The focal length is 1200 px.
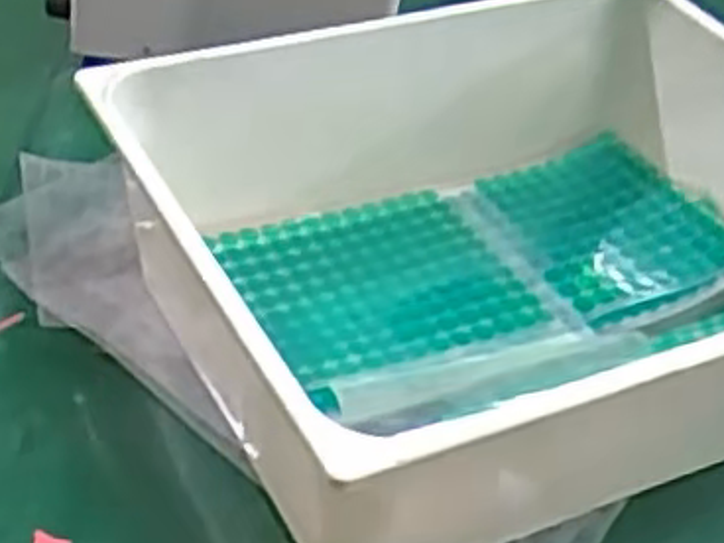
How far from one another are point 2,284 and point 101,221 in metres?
0.068

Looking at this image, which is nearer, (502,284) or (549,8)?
(502,284)

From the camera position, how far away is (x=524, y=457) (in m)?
0.460

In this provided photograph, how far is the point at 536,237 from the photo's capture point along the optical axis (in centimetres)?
69.1

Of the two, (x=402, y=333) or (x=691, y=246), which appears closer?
(x=402, y=333)

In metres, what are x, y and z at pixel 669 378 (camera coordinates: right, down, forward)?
(0.117, 0.041, 0.467)

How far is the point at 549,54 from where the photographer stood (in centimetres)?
72.9

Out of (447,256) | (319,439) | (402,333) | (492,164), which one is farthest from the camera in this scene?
(492,164)

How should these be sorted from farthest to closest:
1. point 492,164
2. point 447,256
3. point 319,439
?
point 492,164, point 447,256, point 319,439

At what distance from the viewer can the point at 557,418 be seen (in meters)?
0.447

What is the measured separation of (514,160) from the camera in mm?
747

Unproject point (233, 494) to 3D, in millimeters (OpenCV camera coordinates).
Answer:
(-59, 102, 544)

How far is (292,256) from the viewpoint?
0.645 metres

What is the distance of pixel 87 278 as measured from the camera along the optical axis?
63.3cm

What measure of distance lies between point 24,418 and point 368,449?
0.227 meters

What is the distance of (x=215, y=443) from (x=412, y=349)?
0.352 ft

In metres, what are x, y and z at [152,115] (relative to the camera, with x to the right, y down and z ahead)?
(-0.110, -0.082, 0.626)

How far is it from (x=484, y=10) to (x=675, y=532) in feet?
1.043

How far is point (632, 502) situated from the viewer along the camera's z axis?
56.4cm

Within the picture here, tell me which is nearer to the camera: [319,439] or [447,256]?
[319,439]

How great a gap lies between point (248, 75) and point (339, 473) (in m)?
0.289

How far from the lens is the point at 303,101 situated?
663mm
